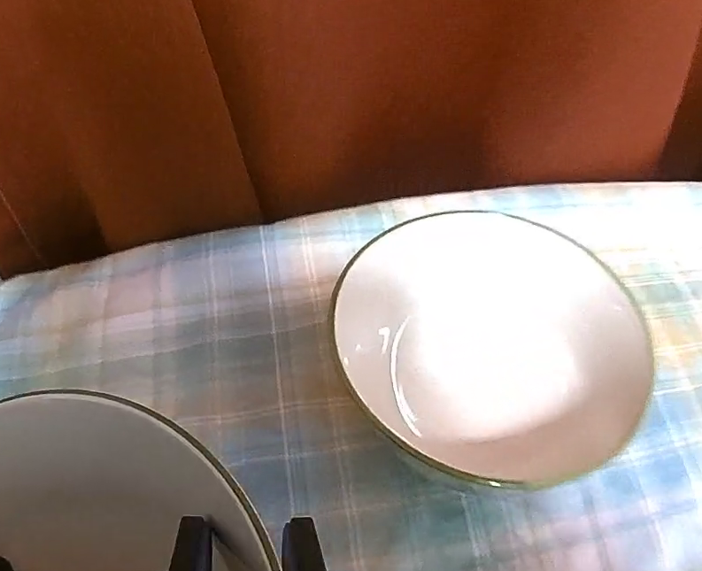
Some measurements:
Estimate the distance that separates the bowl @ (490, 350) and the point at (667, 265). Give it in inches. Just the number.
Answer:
6.3
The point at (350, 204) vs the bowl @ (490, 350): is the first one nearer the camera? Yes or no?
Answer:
No.
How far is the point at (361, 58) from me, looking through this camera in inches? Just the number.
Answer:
10.5
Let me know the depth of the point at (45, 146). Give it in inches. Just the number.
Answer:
10.5
